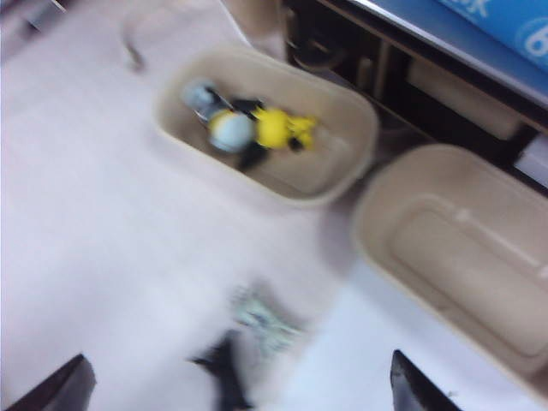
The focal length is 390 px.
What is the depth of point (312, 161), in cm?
34.6
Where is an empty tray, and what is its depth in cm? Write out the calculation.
Position in the image: (461, 257)
Edges: (432, 309), (523, 188)
Span in pixels = √((523 - 432)² + (309 - 188)²) = 151 px
True span ≈ 10.5 cm
Depth = focal length · true span / span in pixels = 390 · 10.5 / 151 = 27.1 cm
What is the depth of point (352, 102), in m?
0.316
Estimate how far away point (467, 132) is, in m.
0.289
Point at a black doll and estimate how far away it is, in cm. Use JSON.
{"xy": [224, 370], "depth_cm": 27.8}
